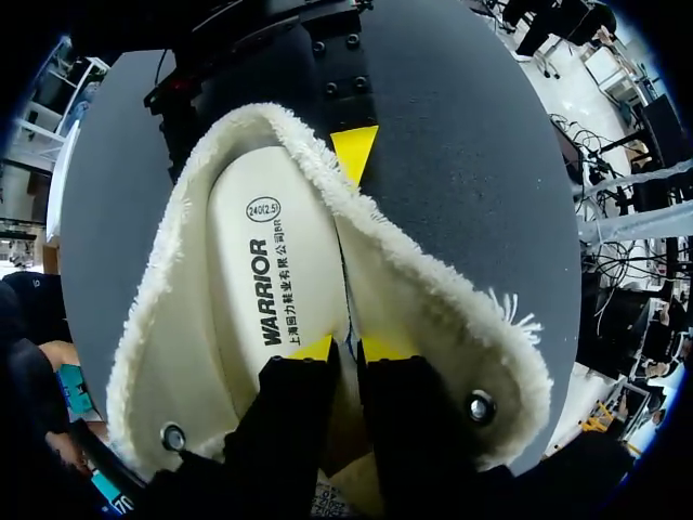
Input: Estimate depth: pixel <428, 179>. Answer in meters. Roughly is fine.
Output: approx. 0.12 meters
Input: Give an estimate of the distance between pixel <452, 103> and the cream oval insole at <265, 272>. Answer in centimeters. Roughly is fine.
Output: approx. 16 centimeters
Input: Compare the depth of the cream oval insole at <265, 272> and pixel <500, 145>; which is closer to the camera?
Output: the cream oval insole at <265, 272>
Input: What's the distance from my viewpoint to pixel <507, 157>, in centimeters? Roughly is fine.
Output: approx. 12 centimeters
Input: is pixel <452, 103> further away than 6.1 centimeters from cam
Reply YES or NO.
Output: YES
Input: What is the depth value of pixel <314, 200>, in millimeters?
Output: approx. 96 millimeters
